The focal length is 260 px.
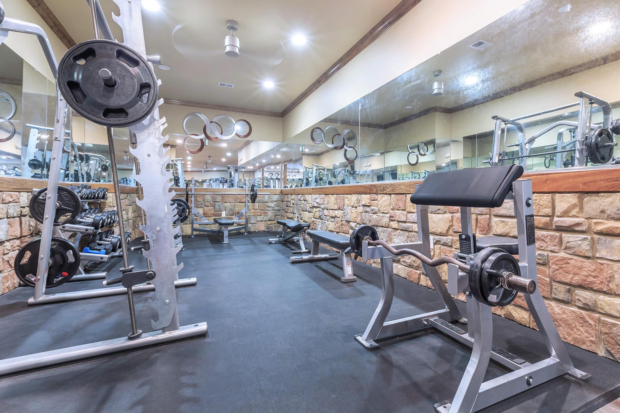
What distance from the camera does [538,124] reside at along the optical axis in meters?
1.58

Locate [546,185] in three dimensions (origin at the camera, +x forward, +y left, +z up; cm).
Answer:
(148, -134, 12)

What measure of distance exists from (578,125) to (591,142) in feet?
0.43

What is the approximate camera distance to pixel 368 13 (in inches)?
117

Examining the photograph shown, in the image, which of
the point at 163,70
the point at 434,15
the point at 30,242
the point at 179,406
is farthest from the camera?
the point at 163,70

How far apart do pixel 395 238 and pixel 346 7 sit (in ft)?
8.44

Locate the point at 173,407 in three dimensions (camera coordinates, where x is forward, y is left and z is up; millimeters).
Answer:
(992, 516, -758)

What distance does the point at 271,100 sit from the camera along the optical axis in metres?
5.62

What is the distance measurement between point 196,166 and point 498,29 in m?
10.4

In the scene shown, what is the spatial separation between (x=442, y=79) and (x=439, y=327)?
2.00 meters

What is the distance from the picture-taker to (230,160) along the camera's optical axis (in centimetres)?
846

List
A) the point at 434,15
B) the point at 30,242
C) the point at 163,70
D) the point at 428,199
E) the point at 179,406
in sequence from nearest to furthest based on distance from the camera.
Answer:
the point at 179,406
the point at 428,199
the point at 30,242
the point at 434,15
the point at 163,70

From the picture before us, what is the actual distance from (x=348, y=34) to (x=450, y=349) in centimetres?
358

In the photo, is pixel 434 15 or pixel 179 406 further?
pixel 434 15

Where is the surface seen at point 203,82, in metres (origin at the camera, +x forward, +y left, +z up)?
(4.73, 1.92, 2.24)

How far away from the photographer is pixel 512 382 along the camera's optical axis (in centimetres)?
104

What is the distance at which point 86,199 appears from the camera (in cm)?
253

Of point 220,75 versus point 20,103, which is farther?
point 220,75

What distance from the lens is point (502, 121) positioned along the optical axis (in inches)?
69.0

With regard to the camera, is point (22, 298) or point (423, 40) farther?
point (423, 40)

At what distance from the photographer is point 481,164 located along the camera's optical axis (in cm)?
185

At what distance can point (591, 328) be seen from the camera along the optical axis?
52.2 inches

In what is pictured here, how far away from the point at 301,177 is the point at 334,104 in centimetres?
162
